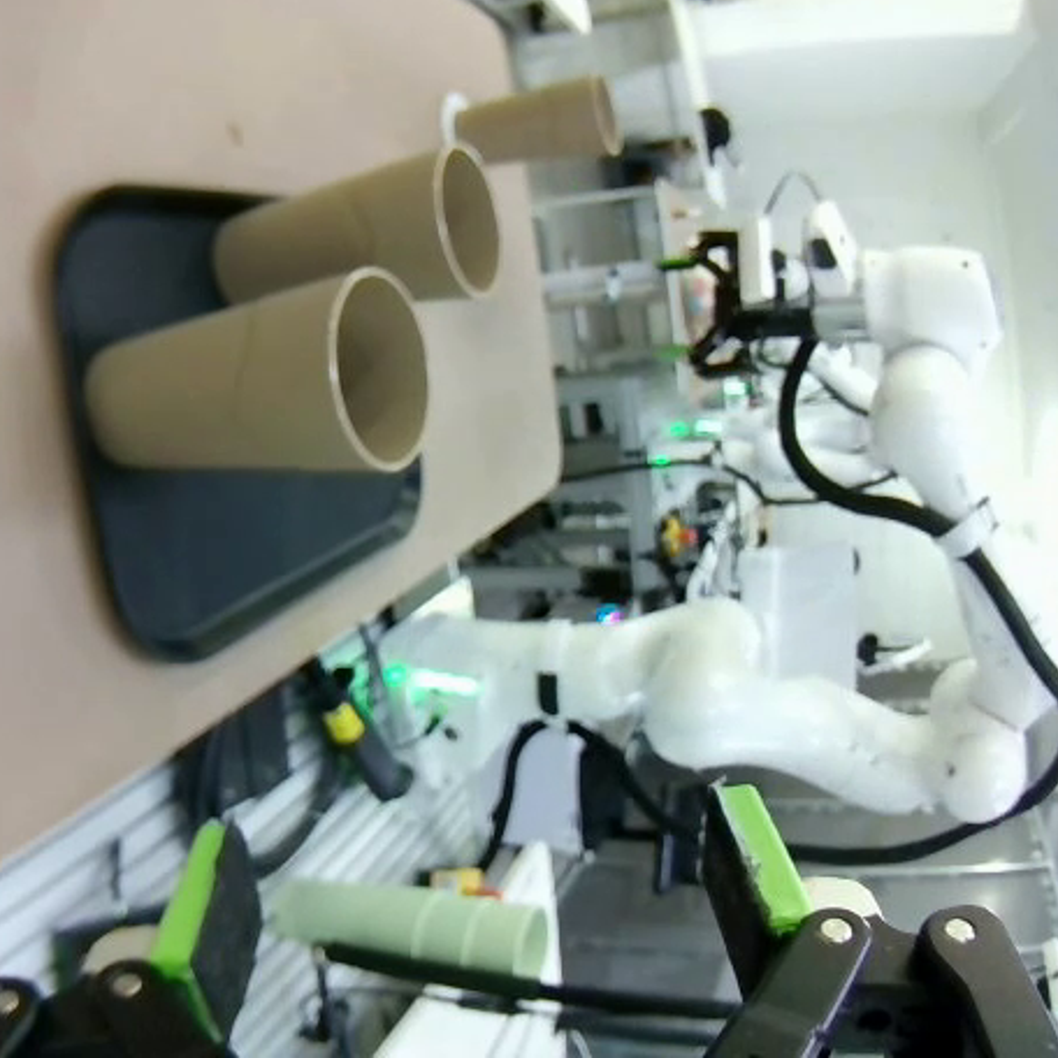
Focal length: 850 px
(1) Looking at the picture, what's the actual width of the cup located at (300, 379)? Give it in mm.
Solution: 73 mm.
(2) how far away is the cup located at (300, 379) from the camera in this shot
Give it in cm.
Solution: 32.3 cm.
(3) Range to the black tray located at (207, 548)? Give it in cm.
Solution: 48.5 cm.
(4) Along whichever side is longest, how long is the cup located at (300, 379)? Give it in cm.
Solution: 16.6 cm.
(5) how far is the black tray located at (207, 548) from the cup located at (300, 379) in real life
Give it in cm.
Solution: 19.2 cm.
